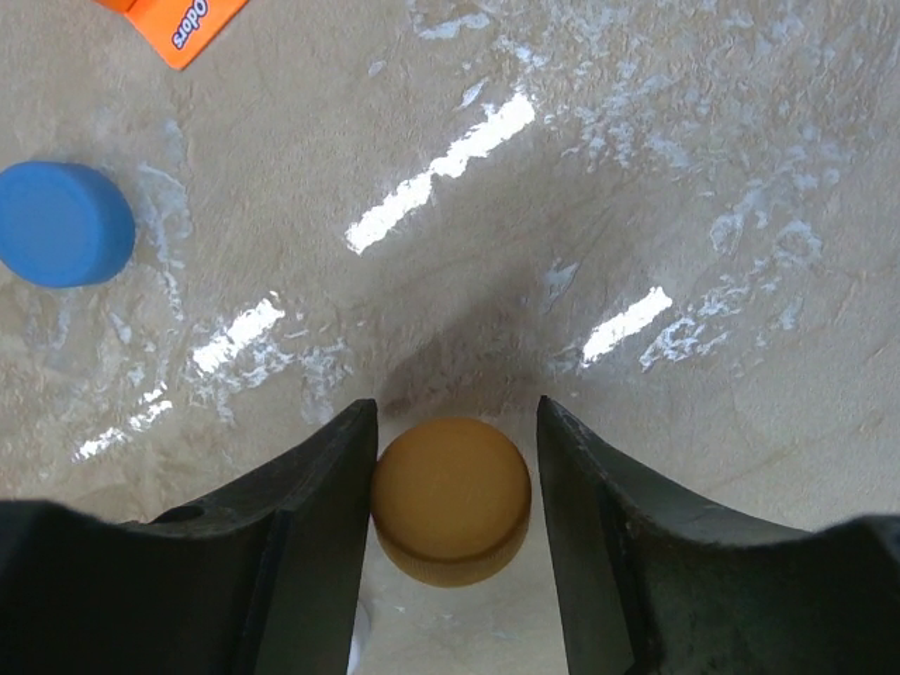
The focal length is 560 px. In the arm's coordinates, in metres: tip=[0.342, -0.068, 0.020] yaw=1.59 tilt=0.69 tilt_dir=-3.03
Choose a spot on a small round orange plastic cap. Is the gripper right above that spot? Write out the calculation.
Small round orange plastic cap: pixel (450, 499)
Where the gripper would land: (455, 412)
Gap right in the image ≈ 0.001 m
Gap up in the image ≈ -0.013 m
Image right, in the arm's axes = (cos(yaw), sin(yaw)) = (cos(1.59), sin(1.59)) = (-0.019, 1.000)
Image up, in the arm's axes = (-sin(yaw), cos(yaw)) = (-1.000, -0.019)
Move = gap right × image right + gap up × image up = 0.001 × (-0.019, 1.000) + (-0.013) × (-1.000, -0.019) = (0.013, 0.001) m
Target = tip + move = (0.342, -0.068) + (0.013, 0.001) = (0.355, -0.067) m
Distance to move = √(0.013² + 0.001²) = 0.013 m
Lined up (within 0.02 m)? 0.013 < 0.02, so yes
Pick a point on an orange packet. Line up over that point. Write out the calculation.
Orange packet: pixel (177, 27)
Where the gripper would land: (455, 412)
Gap right in the image ≈ -0.069 m
Gap up in the image ≈ 0.097 m
Image right, in the arm's axes = (cos(yaw), sin(yaw)) = (cos(1.59), sin(1.59)) = (-0.019, 1.000)
Image up, in the arm's axes = (-sin(yaw), cos(yaw)) = (-1.000, -0.019)
Move = gap right × image right + gap up × image up = -0.069 × (-0.019, 1.000) + 0.097 × (-1.000, -0.019) = (-0.096, -0.071) m
Target = tip + move = (0.342, -0.068) + (-0.096, -0.071) = (0.246, -0.139) m
Distance to move = √((-0.096)² + (-0.071)²) = 0.119 m
Lined up before moving (within 0.02 m)? 0.119 ≥ 0.02, so no
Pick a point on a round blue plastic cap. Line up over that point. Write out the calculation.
Round blue plastic cap: pixel (63, 221)
Where the gripper would land: (455, 412)
Gap right in the image ≈ -0.099 m
Gap up in the image ≈ 0.050 m
Image right, in the arm's axes = (cos(yaw), sin(yaw)) = (cos(1.59), sin(1.59)) = (-0.019, 1.000)
Image up, in the arm's axes = (-sin(yaw), cos(yaw)) = (-1.000, -0.019)
Move = gap right × image right + gap up × image up = -0.099 × (-0.019, 1.000) + 0.050 × (-1.000, -0.019) = (-0.048, -0.100) m
Target = tip + move = (0.342, -0.068) + (-0.048, -0.100) = (0.294, -0.168) m
Distance to move = √((-0.048)² + (-0.100)²) = 0.111 m
Lined up before moving (within 0.02 m)? 0.111 ≥ 0.02, so no
